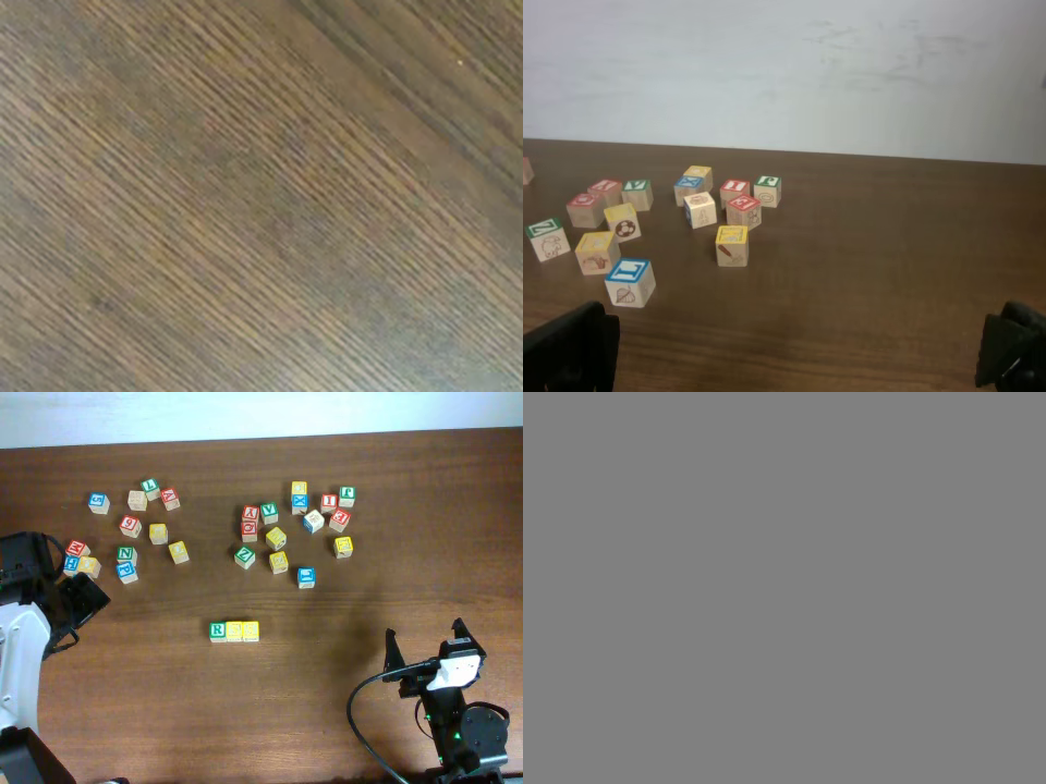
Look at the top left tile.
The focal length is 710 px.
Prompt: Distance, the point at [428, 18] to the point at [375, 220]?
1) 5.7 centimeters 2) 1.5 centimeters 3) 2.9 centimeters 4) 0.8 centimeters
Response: 1

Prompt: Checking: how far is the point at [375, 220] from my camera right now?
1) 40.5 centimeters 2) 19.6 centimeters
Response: 2

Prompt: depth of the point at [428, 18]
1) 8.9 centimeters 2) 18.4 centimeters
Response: 2

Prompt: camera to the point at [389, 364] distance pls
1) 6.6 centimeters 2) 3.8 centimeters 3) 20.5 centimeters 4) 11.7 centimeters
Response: 3

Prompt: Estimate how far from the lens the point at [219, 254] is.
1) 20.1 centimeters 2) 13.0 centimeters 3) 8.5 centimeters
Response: 1

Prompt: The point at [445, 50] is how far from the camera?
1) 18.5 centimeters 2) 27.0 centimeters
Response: 1

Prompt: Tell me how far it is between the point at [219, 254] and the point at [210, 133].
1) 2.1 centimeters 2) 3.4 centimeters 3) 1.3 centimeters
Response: 2

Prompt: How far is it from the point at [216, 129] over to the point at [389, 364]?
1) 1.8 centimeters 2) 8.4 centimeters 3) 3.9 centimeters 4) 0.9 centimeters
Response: 2

